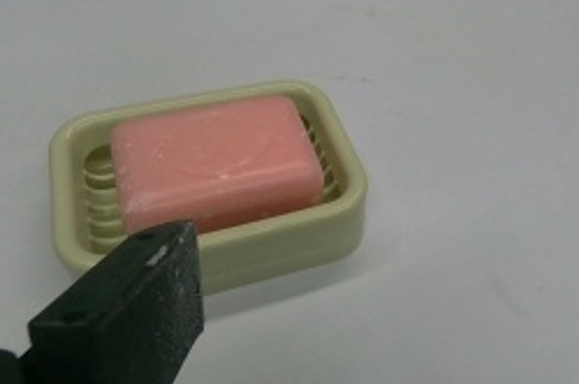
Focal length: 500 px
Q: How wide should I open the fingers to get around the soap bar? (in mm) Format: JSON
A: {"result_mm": 74}
